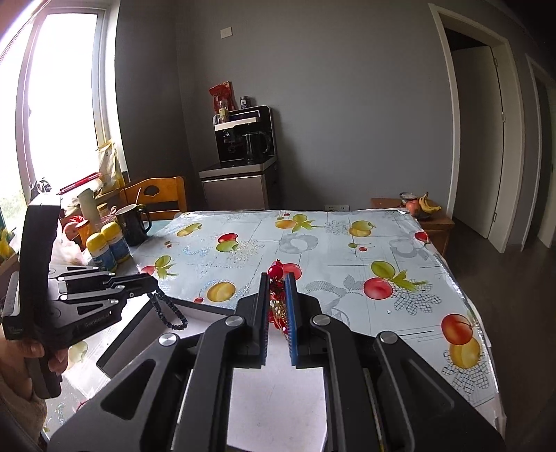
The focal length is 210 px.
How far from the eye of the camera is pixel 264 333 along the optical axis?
0.242 ft

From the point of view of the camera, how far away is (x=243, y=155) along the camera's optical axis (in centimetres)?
135.7

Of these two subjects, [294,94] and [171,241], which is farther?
[294,94]

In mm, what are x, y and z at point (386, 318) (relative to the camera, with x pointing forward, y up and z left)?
(256, -128, -159)

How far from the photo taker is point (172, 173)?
135.2 centimetres

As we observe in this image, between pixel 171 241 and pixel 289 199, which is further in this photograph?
pixel 289 199

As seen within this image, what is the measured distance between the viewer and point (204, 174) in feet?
3.824

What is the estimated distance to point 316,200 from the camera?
57.12 inches

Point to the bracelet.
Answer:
(170, 311)

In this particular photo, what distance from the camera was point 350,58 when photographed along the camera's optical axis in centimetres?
95.9

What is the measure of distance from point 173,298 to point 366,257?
356 mm

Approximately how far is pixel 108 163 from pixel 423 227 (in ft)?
5.623

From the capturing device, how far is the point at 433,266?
1.066 ft

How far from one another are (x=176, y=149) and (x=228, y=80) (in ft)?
2.027

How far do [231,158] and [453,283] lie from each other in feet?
4.646

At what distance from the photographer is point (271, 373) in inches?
8.26

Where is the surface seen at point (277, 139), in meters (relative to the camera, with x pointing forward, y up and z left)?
(1.327, 0.583, -0.015)

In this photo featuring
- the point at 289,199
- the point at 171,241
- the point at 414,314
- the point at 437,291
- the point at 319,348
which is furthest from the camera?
the point at 289,199
